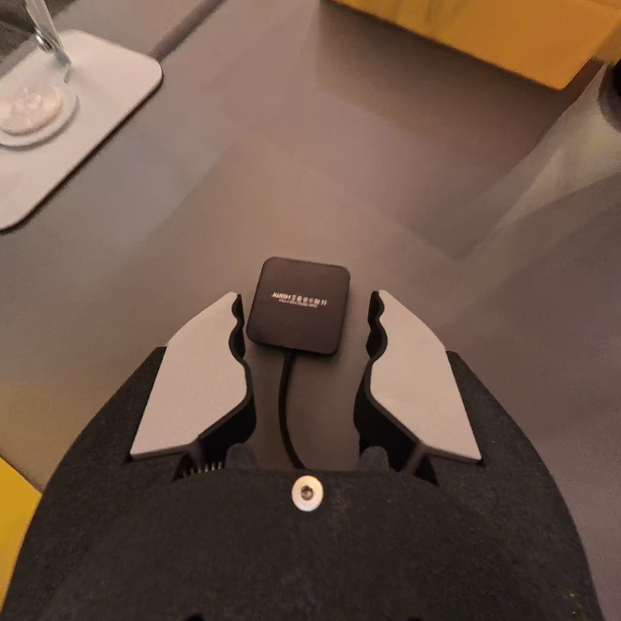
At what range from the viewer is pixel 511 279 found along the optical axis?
17.7cm

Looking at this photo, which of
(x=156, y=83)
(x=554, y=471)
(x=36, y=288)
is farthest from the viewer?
(x=156, y=83)

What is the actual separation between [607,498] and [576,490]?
0.015 meters

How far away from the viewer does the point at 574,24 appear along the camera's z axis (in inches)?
7.23

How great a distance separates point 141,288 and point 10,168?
0.190 metres

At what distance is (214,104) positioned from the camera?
0.248 m

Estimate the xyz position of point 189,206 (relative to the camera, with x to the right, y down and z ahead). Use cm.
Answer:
(-10.0, -8.6, 21.5)

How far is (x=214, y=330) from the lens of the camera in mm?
97

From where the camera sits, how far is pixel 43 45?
25.5cm

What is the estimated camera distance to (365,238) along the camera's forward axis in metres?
0.195

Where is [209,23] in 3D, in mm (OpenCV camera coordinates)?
(-110, -314, 285)

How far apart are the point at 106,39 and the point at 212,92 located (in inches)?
6.48

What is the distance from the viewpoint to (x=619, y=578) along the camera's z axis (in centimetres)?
12.8

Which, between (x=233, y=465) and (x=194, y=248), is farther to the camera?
(x=194, y=248)

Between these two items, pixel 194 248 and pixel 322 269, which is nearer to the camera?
pixel 322 269

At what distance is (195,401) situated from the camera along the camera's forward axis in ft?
0.232

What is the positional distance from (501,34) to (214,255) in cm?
29.4
